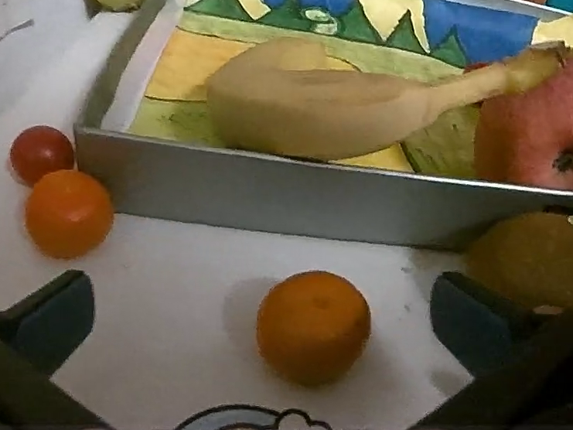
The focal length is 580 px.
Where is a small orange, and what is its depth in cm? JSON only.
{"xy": [312, 325], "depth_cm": 15.1}
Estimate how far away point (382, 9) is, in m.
0.409
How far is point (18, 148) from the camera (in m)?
0.208
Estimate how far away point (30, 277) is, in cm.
18.0
